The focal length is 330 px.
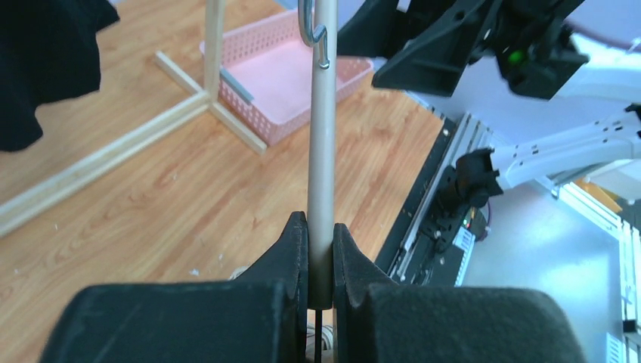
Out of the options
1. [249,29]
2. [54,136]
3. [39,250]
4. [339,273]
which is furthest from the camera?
[249,29]

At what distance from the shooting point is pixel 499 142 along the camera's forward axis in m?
0.857

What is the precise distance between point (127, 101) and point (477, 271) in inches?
28.01

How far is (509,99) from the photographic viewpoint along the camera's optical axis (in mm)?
788

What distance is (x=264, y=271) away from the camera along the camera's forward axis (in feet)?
0.284

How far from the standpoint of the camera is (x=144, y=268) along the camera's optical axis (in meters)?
0.447

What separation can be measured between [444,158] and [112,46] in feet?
2.333

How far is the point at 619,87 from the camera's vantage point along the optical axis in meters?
0.377

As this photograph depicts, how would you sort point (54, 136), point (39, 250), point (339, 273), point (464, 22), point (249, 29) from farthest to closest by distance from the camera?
point (249, 29), point (54, 136), point (39, 250), point (464, 22), point (339, 273)

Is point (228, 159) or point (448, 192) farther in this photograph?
point (448, 192)

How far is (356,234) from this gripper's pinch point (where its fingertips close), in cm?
44.4

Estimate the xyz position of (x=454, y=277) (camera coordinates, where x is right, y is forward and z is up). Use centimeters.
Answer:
(23.9, 60.4, -17.3)

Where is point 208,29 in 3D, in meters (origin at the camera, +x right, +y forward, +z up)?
(-0.165, 0.451, 0.217)

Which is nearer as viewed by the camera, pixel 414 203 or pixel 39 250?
pixel 39 250

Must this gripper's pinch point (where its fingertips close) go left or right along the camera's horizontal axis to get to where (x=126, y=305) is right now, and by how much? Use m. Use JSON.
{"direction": "left", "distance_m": 0.020}

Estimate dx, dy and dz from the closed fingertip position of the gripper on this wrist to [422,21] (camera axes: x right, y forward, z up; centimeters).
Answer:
(9.0, 15.3, 17.1)

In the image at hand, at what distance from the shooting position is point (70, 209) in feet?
1.479

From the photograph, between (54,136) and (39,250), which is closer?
(39,250)

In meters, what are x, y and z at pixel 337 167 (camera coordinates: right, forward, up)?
(0.022, 0.639, 0.034)

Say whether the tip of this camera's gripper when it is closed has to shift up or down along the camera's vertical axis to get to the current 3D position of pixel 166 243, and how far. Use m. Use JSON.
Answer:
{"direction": "down", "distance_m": 0.066}

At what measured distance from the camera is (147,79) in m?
0.589

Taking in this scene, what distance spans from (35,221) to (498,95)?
929 mm

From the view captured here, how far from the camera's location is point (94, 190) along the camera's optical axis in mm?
472

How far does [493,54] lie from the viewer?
0.350 m

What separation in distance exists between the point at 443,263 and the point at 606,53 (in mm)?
398

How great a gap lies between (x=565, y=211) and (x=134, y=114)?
0.976 m

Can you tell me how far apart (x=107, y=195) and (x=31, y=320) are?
0.570ft
